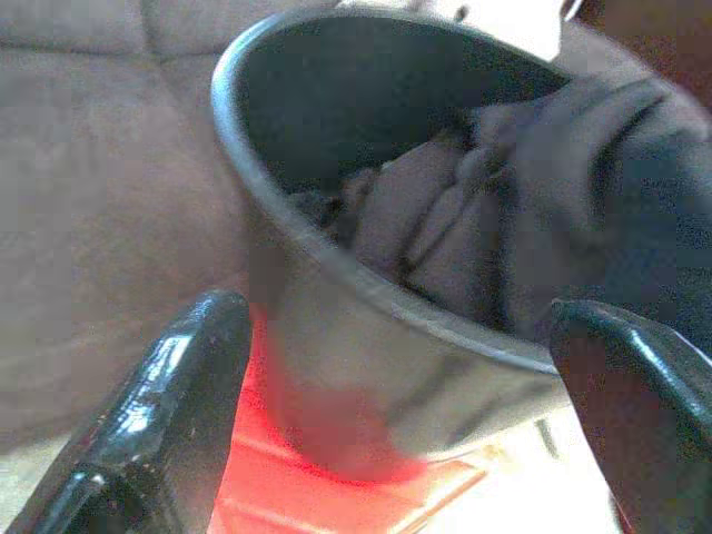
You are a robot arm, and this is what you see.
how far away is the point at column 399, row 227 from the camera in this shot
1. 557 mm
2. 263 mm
2.
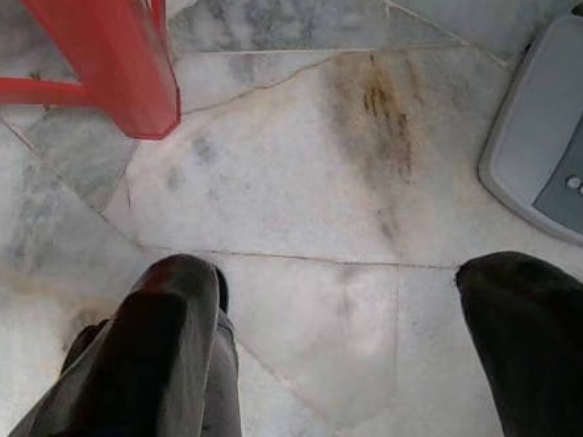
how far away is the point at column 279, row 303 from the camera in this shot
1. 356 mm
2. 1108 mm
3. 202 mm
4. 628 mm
4.
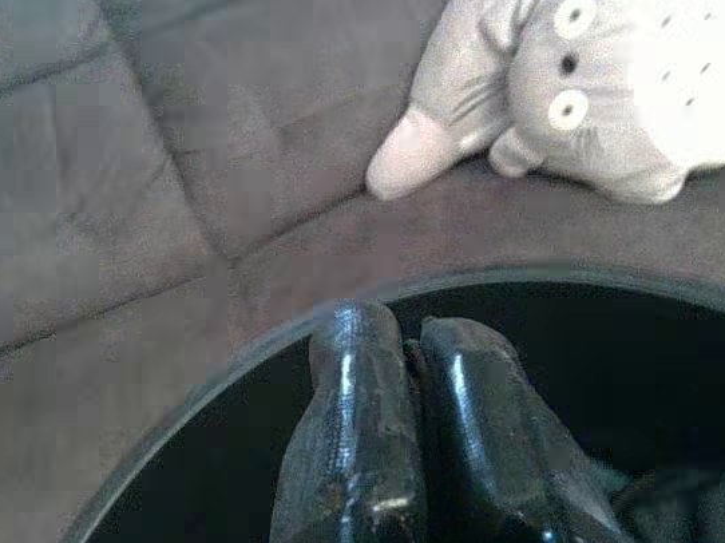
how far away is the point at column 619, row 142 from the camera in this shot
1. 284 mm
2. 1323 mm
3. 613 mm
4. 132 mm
3.
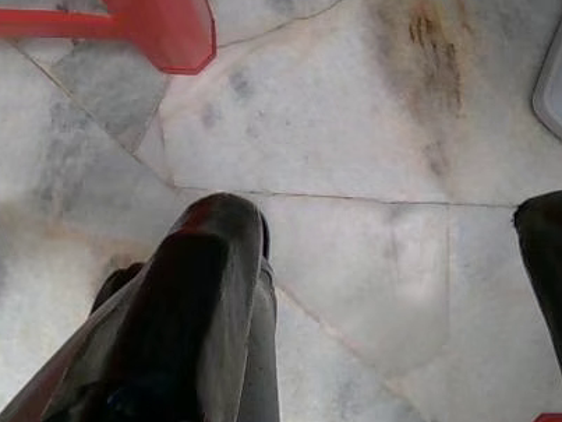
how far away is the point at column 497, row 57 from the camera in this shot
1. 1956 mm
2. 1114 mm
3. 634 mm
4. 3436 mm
3.
